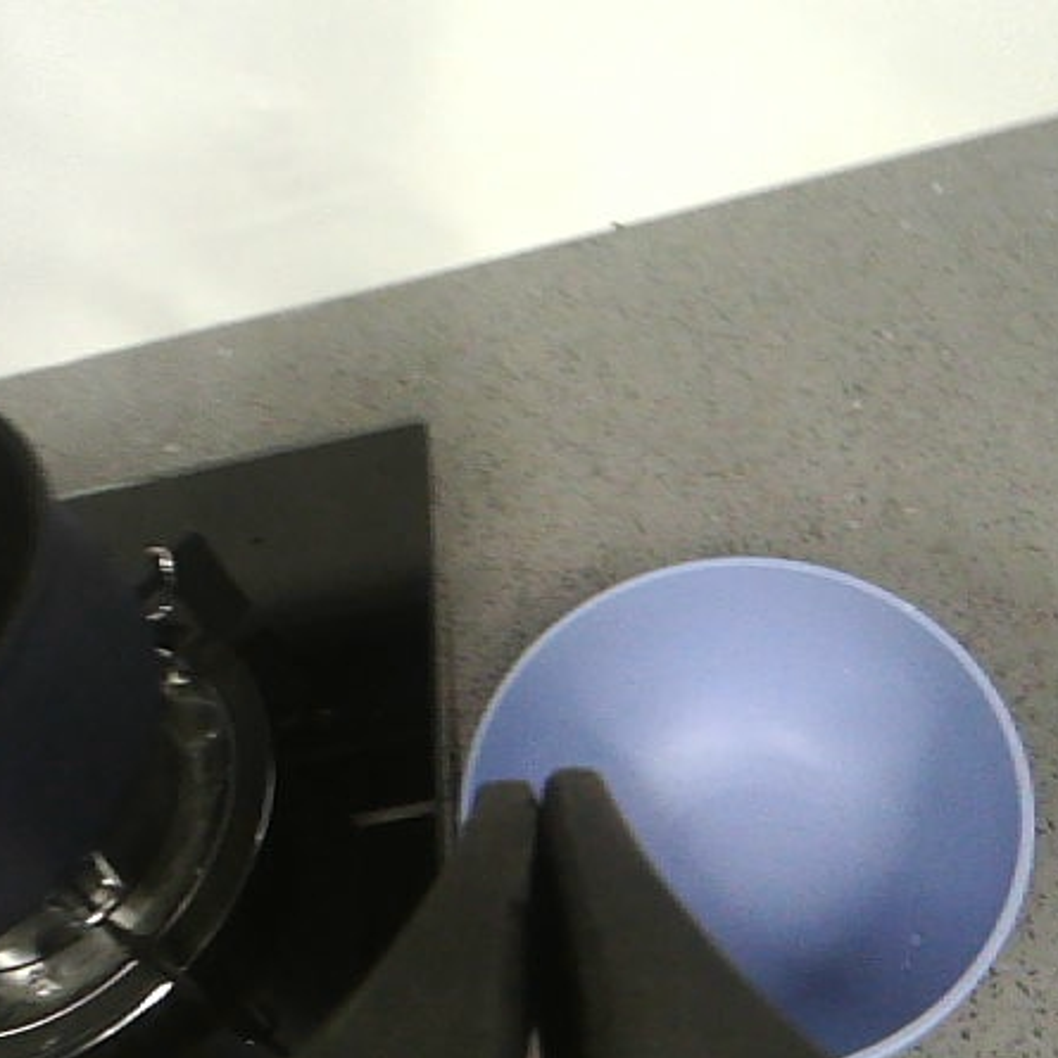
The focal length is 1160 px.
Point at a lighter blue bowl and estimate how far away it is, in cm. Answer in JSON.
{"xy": [811, 759], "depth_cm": 37.6}
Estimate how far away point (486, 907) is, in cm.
8.7
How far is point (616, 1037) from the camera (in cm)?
7.1
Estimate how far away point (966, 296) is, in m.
0.497
